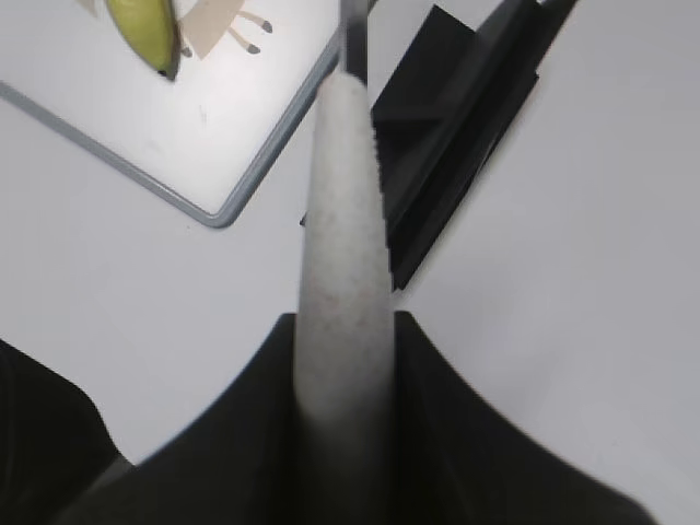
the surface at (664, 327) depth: 36 cm
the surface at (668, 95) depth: 34 cm
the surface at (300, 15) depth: 32 cm
